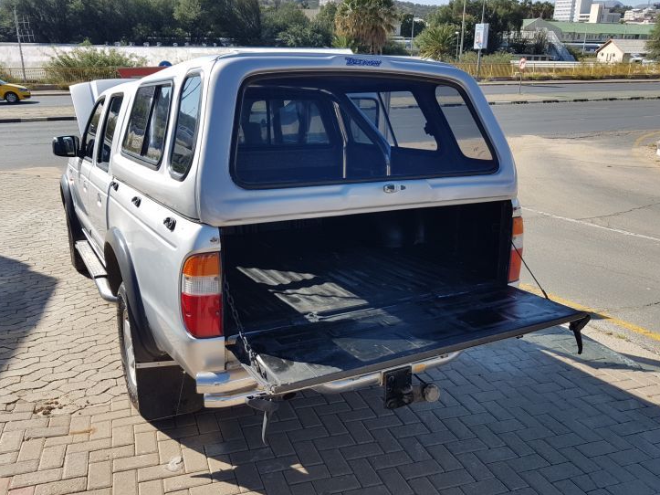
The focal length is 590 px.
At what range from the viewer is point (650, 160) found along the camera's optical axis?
49.3 feet

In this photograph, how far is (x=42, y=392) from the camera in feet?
13.8

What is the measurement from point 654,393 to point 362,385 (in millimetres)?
2533

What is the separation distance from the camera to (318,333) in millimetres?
3142

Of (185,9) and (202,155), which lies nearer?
(202,155)

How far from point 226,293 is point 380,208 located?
3.18 ft

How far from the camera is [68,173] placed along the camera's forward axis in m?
6.31

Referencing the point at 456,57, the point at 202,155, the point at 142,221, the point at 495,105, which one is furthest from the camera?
the point at 456,57

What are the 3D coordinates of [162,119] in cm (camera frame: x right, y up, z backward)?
(-99, 76, -350)

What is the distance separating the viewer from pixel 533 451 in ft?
11.8

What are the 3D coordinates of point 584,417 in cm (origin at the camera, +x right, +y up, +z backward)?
(169, -113, -395)

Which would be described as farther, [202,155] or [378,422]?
[378,422]

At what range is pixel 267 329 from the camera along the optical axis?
318 cm

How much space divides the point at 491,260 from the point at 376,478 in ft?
4.96

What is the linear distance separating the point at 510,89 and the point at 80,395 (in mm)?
38749

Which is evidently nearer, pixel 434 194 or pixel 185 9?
pixel 434 194

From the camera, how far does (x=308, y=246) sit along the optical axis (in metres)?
4.81

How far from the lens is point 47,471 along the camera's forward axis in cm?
334

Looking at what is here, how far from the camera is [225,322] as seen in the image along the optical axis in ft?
9.84

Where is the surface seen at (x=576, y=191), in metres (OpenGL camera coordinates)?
(4.73, 1.08, -11.37)

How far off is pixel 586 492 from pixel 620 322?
2670 mm

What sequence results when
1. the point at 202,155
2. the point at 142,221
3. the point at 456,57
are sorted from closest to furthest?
the point at 202,155 → the point at 142,221 → the point at 456,57

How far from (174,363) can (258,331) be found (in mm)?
720
